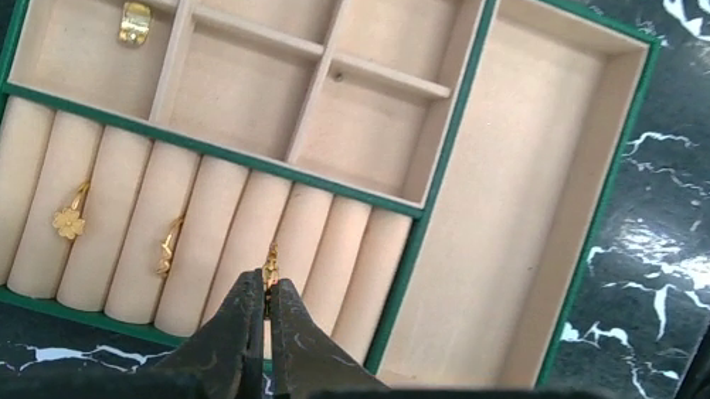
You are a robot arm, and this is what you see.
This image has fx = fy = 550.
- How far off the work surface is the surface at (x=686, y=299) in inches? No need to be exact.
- 0 inches
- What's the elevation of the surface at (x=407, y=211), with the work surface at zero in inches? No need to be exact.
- 1 inch
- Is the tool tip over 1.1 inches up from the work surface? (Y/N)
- Y
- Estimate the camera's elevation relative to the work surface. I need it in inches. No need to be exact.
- 8 inches
